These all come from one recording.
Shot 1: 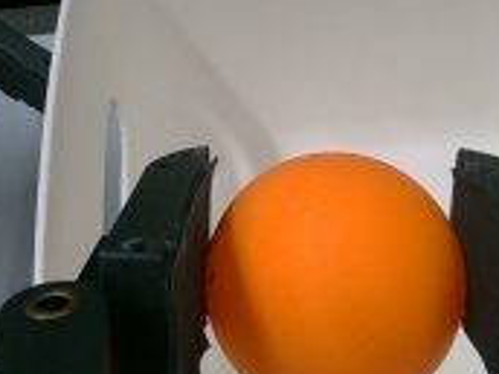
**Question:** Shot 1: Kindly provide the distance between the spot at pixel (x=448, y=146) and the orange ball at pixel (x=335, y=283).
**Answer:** 24.1 cm.

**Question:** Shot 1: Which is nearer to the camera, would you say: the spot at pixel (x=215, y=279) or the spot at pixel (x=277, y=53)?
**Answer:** The spot at pixel (x=215, y=279).

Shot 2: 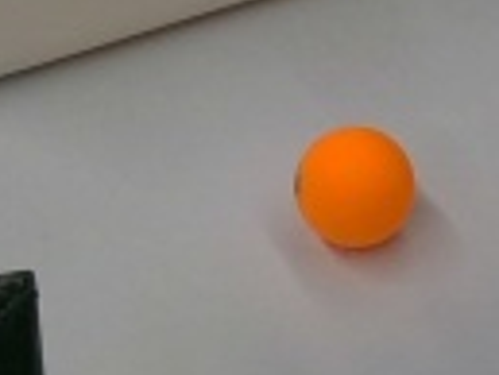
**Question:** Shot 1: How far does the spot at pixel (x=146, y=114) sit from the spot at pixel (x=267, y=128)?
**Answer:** 8.4 cm.

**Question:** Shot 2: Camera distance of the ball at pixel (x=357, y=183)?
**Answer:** 26.4 cm.

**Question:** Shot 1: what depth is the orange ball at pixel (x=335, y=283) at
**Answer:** 8.4 cm.

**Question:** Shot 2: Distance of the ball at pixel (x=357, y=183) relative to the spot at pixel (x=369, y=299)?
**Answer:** 3.9 cm.

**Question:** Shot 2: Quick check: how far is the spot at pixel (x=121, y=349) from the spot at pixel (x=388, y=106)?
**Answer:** 14.4 cm.

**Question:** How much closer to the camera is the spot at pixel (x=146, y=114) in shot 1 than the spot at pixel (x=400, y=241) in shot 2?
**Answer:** 6.4 cm.

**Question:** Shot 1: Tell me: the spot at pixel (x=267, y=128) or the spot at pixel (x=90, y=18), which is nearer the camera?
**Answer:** The spot at pixel (x=90, y=18).

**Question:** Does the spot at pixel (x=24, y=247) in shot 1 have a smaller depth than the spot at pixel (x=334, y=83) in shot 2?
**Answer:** Yes.

